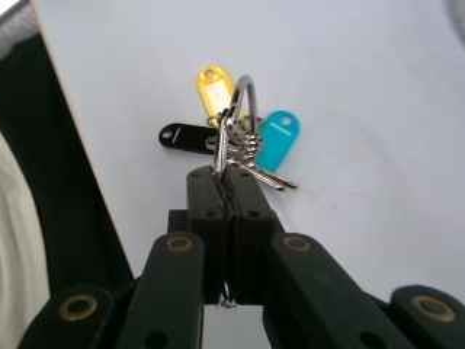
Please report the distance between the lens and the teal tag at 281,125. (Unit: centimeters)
About 19.4 centimetres.
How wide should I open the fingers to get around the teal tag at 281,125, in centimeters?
About 2.0 centimetres.
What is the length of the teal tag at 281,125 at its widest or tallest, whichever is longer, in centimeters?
About 3.6 centimetres.
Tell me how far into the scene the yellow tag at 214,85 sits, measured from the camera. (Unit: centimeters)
About 21.7 centimetres.
